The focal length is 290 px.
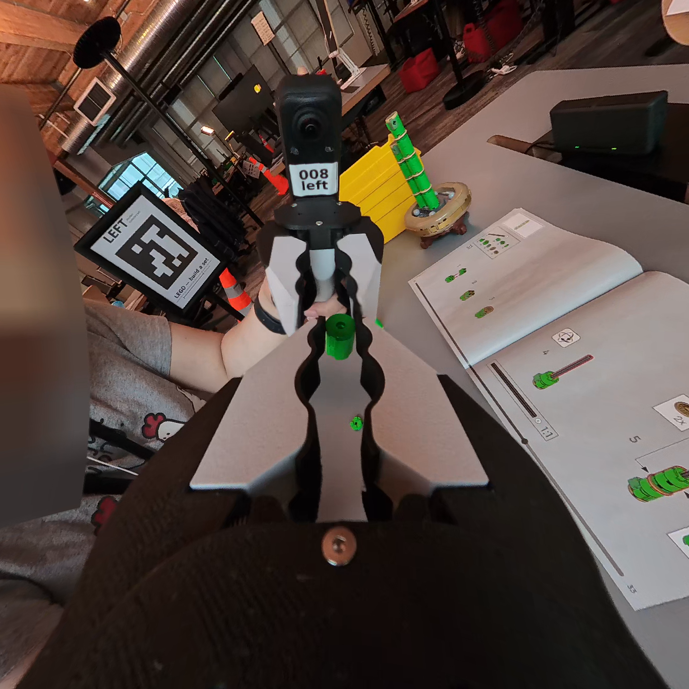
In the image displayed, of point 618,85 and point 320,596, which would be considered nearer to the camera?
point 320,596

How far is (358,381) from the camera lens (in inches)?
15.55

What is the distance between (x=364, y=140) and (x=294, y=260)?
402.4 centimetres

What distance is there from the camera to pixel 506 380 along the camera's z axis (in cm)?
27.6

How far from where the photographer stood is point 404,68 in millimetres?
3642

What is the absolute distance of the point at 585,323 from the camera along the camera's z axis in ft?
0.86

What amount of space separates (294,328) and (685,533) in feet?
0.84

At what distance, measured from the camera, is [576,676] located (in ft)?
0.12

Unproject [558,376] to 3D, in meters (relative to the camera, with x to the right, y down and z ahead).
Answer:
(0.187, 0.028, 0.252)

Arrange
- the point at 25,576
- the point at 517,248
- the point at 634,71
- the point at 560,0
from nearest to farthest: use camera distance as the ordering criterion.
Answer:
the point at 25,576 < the point at 517,248 < the point at 634,71 < the point at 560,0

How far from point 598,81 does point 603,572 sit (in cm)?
67.7

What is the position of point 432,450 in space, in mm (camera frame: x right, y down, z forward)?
(22, 26, 71)

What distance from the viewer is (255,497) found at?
0.06m

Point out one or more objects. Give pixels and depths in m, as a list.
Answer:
- part-built bamboo model (413, 175): 0.402 m
- table (484, 175): 0.499 m

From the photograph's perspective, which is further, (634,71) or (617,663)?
(634,71)

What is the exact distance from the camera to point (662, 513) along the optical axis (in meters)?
0.18

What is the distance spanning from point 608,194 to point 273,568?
18.64 inches

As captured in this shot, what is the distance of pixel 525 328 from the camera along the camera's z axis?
293 mm
